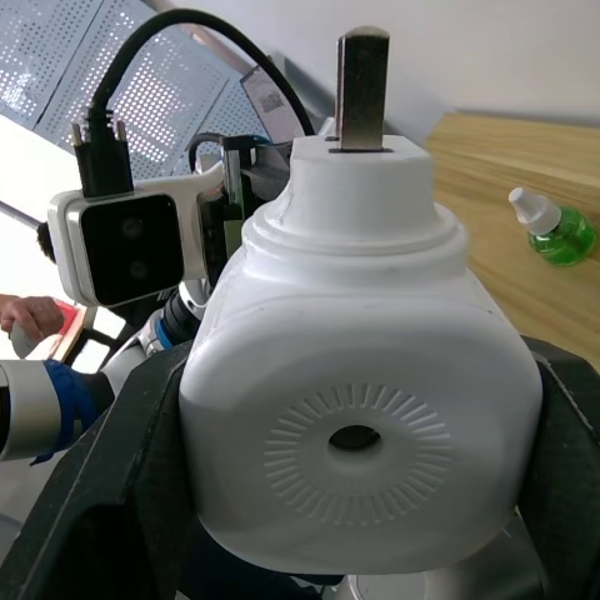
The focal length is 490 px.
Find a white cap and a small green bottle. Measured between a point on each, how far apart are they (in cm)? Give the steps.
White cap: at (538, 213), depth ~ 38.3 cm
Small green bottle: at (560, 231), depth ~ 39.4 cm
Gap across the image ~ 2.7 cm
Depth gap = 39.4 - 38.3 = 1.1 cm
Total distance = sqrt(gap across the image**2 + depth gap**2) = sqrt(2.7**2 + 1.1**2) = 2.9 cm
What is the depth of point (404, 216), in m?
0.071
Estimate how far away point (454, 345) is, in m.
0.067
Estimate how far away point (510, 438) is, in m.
0.074
